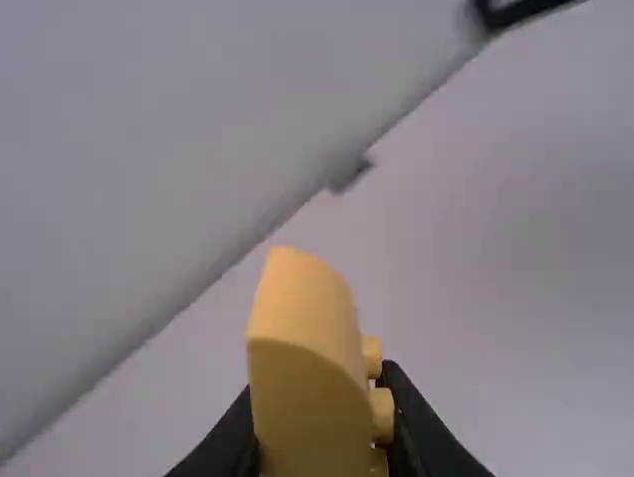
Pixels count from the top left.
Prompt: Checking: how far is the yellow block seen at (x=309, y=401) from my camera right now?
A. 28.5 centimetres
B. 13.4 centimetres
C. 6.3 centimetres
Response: C. 6.3 centimetres

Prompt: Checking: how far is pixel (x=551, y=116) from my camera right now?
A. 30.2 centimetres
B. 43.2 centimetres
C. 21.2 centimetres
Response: B. 43.2 centimetres

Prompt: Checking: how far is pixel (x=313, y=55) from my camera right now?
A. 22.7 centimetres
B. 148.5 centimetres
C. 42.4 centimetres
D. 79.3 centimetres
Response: C. 42.4 centimetres

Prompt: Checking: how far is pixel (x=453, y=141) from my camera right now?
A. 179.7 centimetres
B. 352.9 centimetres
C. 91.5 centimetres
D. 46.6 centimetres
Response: D. 46.6 centimetres

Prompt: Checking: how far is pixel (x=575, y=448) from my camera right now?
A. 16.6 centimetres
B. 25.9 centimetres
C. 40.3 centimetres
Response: B. 25.9 centimetres

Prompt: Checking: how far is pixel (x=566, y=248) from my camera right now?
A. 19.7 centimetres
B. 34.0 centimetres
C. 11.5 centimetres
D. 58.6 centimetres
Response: B. 34.0 centimetres

